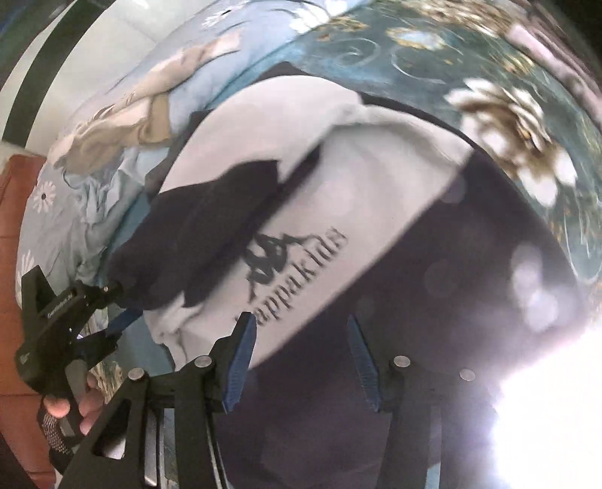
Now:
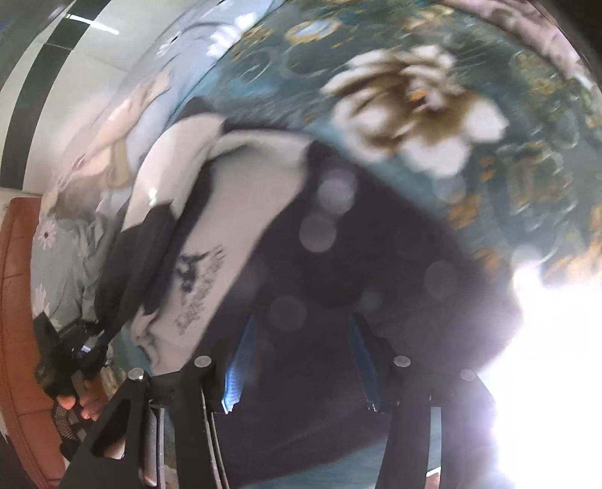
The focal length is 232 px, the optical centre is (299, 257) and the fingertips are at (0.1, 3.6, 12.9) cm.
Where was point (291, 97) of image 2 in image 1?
[411, 95]
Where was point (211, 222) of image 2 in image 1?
[317, 200]
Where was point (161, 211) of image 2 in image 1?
[256, 169]
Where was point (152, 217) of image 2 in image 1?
[236, 175]
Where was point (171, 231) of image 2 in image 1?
[262, 199]
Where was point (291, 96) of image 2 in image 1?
[410, 93]
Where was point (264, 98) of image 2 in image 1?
[377, 86]
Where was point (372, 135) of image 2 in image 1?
[499, 156]
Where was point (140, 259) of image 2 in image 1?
[203, 227]
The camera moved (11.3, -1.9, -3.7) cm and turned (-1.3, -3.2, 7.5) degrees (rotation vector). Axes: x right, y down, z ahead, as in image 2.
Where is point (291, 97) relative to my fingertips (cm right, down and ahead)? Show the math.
Match in image 1: (411, 95)
Lens distortion: too large to triangulate
Depth ≈ 19.7 cm
Right of the camera ≈ -0.8 cm
Down from the camera ≈ -16.5 cm
From the fingertips = (right, down, depth) - fingertips = (-0.8, -16.5, 19.7) - (0.1, 3.6, 12.9) = (-0.9, -20.1, 6.8) cm
Between the fingers? no
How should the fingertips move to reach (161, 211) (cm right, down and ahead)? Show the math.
Match in image 1: (256, 169)
Lens distortion: too large to triangulate
Depth ≈ 23.2 cm
Right of the camera ≈ -16.2 cm
Down from the camera ≈ -5.4 cm
From the fingertips = (right, down, depth) - fingertips = (-16.2, -5.4, 23.2) - (0.1, 3.6, 12.9) = (-16.3, -9.0, 10.3) cm
Between the fingers? no
